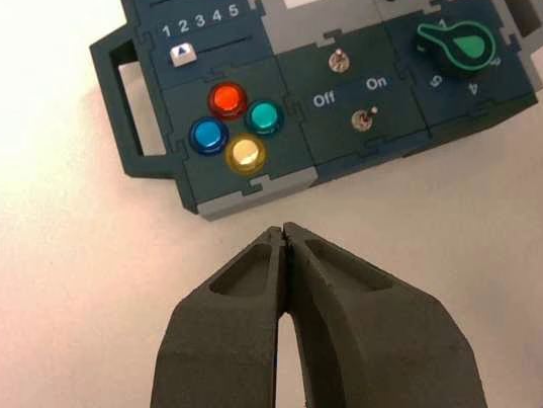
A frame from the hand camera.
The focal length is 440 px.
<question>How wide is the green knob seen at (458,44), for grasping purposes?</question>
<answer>Approximately 5.5 centimetres</answer>
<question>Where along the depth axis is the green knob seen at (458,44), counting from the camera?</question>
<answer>Approximately 34.6 centimetres</answer>
